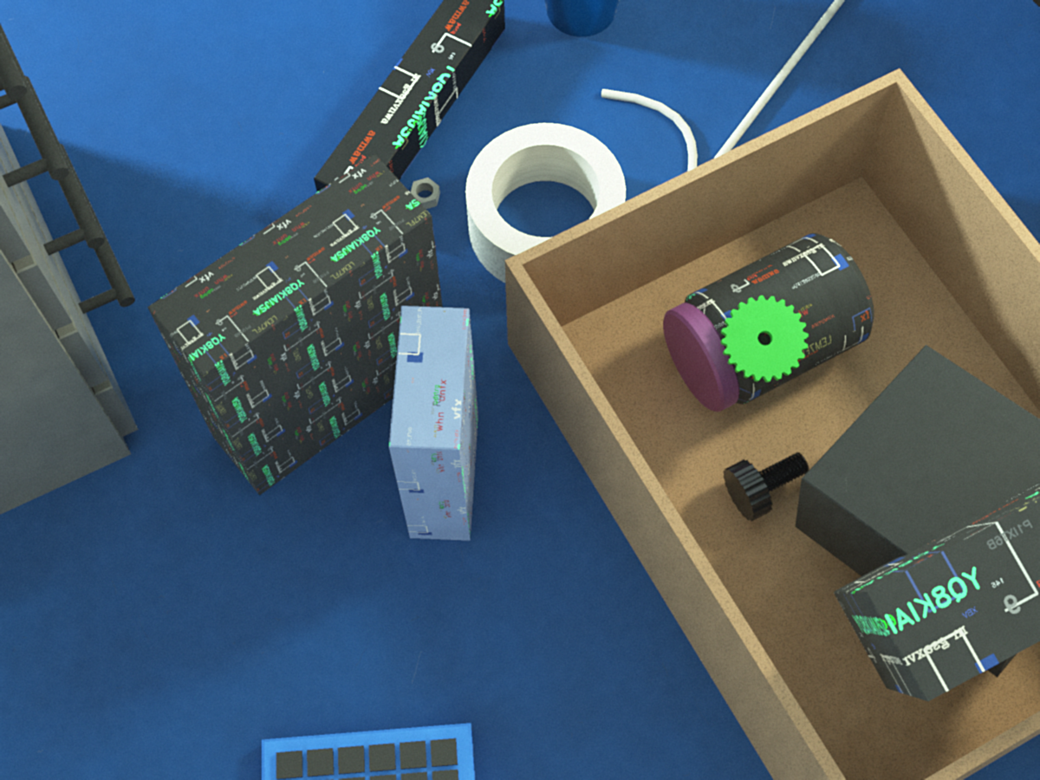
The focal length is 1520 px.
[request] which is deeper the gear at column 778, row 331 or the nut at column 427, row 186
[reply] nut
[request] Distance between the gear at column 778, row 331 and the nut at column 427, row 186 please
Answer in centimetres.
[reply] 29.6
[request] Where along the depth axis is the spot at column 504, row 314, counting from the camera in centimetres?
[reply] 107.7
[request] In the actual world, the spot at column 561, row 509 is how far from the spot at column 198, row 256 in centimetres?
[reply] 32.3
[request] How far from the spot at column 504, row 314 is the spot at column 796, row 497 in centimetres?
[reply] 24.0
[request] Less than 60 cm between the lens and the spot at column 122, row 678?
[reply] no
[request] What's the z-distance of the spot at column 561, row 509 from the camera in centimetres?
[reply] 101.7
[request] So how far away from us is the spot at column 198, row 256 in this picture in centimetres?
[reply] 109.8
